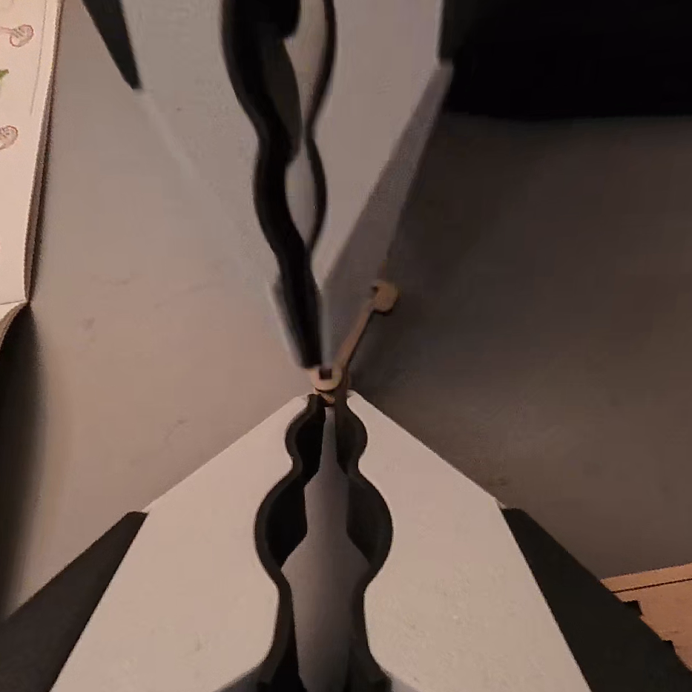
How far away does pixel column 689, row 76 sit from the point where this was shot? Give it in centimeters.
17.0 centimeters

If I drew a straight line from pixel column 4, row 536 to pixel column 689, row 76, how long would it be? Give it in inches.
8.7 inches

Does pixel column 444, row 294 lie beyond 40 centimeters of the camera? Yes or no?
No

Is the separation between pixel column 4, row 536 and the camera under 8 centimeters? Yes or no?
No

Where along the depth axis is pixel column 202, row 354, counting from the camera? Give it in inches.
6.8 inches

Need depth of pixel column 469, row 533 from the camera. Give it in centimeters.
8.8 centimeters

